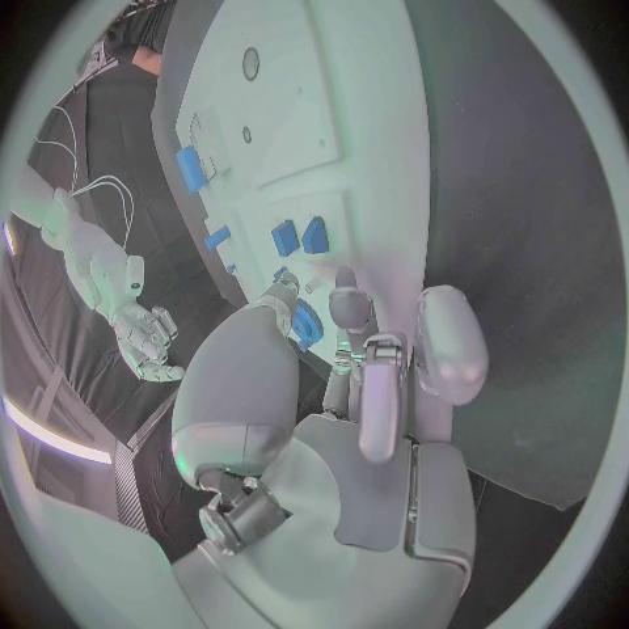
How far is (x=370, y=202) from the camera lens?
0.326 feet

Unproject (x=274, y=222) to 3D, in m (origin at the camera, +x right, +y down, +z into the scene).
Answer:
(-0.044, -0.076, 0.166)

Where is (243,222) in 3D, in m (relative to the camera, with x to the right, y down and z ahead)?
(-0.105, -0.106, 0.223)

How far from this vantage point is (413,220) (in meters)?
0.088

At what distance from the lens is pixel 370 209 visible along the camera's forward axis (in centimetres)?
10.2

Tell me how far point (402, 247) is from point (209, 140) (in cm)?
22.7

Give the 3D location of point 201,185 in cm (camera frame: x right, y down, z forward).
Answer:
(-19.4, -17.4, 22.6)

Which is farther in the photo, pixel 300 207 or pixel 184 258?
pixel 184 258

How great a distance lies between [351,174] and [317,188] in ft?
0.102

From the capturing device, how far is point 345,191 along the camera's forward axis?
0.105m

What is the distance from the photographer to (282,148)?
0.362ft

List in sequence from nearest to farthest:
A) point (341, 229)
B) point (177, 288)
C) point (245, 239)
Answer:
point (341, 229) → point (245, 239) → point (177, 288)

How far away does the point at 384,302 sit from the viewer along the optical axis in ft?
0.448

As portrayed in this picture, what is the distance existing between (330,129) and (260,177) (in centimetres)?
8.9

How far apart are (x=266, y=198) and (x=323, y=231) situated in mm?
80

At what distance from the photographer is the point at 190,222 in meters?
0.475

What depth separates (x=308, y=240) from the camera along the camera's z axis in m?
0.123

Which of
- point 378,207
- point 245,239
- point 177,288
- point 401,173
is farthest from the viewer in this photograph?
point 177,288

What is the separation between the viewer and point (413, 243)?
95 millimetres

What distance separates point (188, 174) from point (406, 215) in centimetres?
31.4

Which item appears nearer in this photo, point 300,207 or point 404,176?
point 404,176
